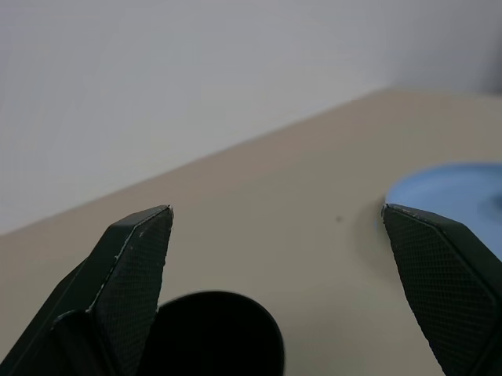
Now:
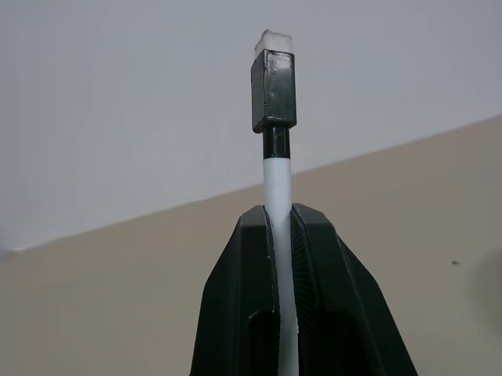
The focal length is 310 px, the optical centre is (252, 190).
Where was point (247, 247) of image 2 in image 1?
on the gripper
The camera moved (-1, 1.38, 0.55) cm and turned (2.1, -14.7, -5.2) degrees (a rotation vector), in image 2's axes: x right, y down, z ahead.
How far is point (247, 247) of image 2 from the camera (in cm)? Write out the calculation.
Same point in image 1: it moves with the camera, so can't triangulate
Depth ≈ 7.0 cm
